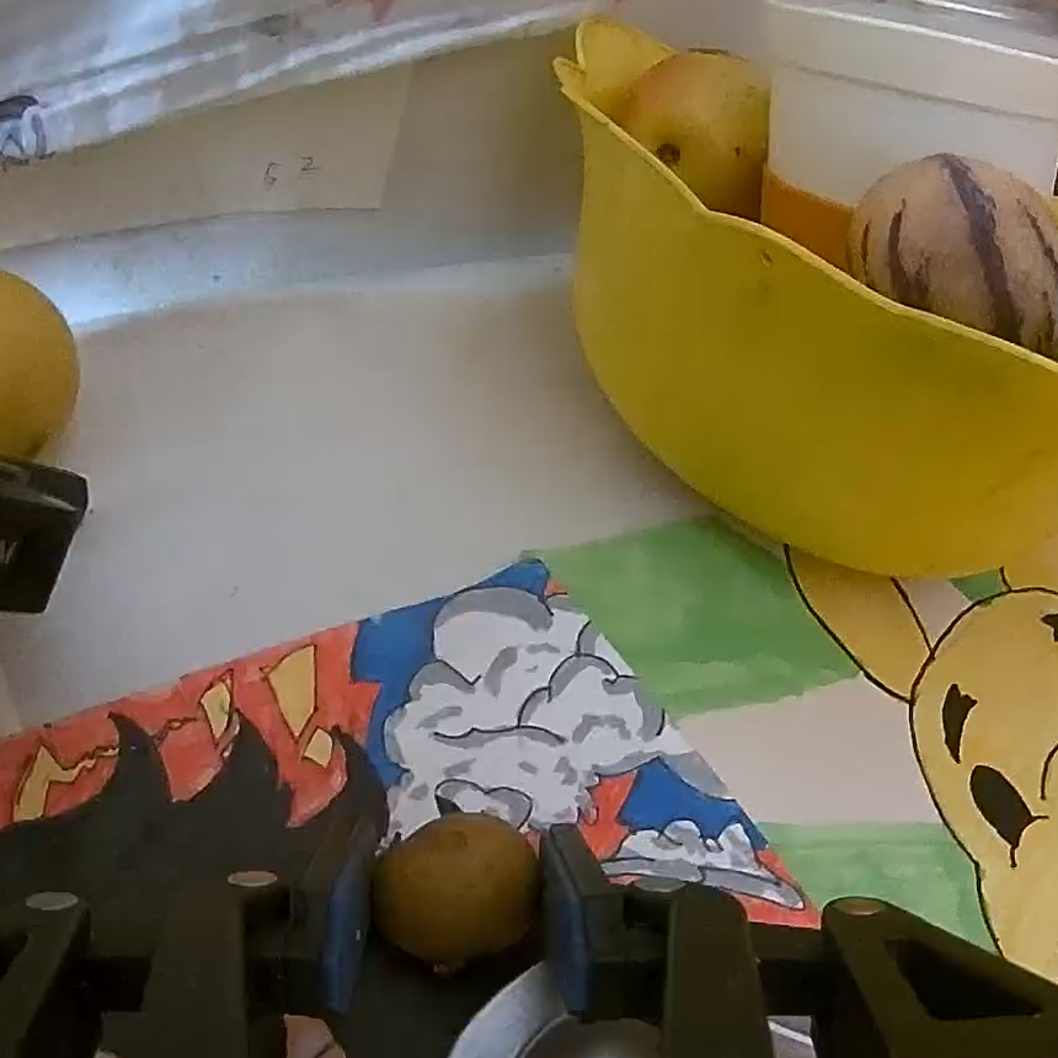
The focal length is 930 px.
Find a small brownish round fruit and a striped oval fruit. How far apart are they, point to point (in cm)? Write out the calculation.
Small brownish round fruit: at (454, 885), depth ≈ 13.3 cm
Striped oval fruit: at (970, 250), depth ≈ 13.8 cm
Offset in the image plane ≈ 14.1 cm
Depth offset = 13.8 − 13.3 = 0.5 cm
Straight-line distance = √(offset in the image plane² + depth offset²) = √(14.1² + 0.5²) = 14.1 cm
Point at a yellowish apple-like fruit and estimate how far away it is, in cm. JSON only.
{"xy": [696, 122], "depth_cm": 21.9}
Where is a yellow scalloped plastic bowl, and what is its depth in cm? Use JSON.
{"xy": [816, 418], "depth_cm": 18.6}
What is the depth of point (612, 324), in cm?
22.7
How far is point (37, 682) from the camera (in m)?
0.177
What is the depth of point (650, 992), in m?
0.097
